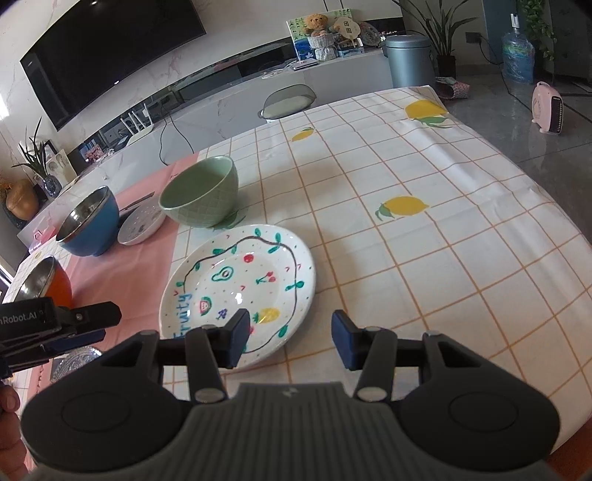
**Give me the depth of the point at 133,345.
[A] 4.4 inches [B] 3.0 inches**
B

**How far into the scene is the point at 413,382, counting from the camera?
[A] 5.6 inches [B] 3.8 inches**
A

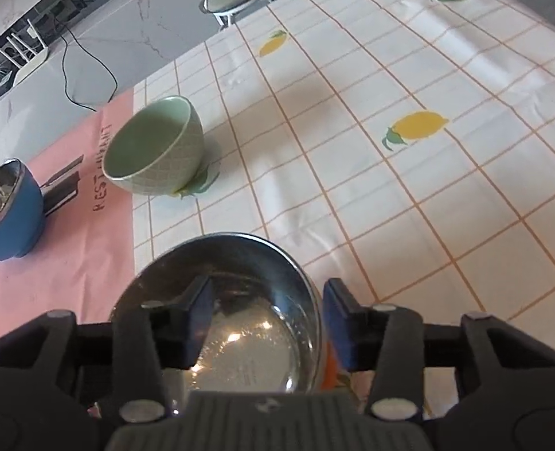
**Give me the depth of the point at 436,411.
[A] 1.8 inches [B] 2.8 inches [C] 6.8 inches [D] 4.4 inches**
C

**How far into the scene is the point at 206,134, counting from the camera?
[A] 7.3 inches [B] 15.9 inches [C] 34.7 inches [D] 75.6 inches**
B

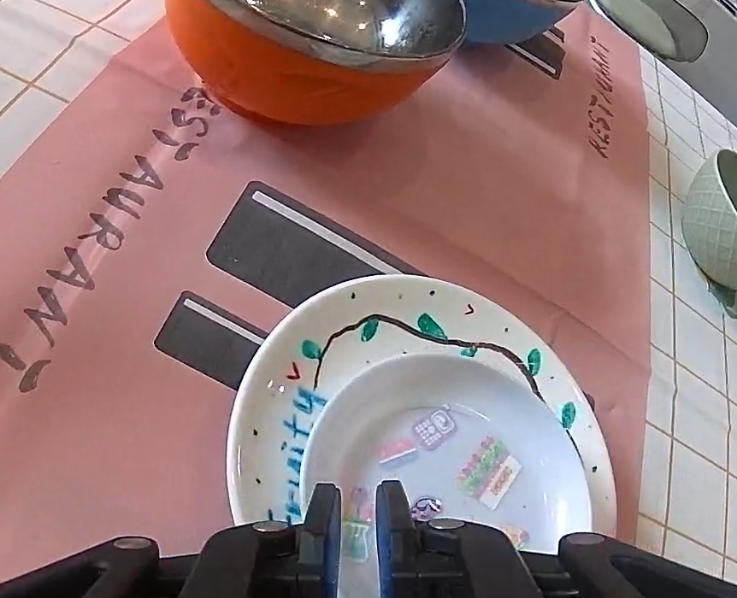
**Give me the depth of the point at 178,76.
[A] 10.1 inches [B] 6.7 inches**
A

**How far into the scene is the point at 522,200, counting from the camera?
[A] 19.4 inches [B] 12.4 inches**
B

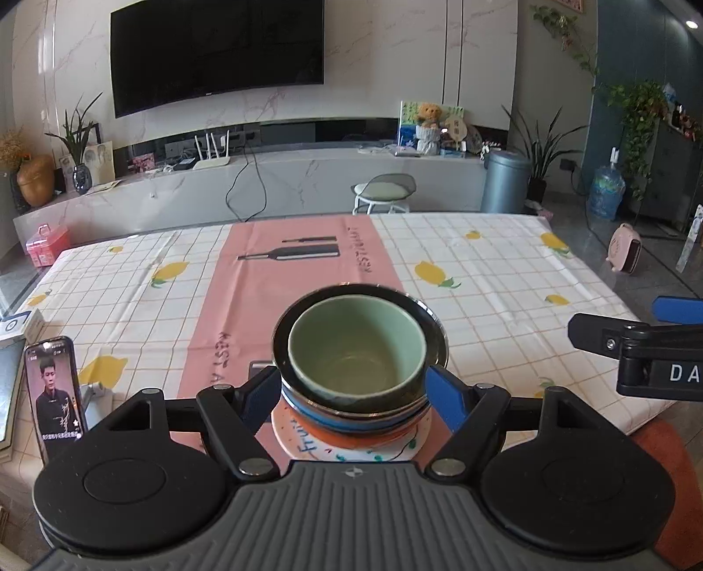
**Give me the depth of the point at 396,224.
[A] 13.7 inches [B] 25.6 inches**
B

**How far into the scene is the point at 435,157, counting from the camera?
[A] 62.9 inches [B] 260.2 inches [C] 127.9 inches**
A

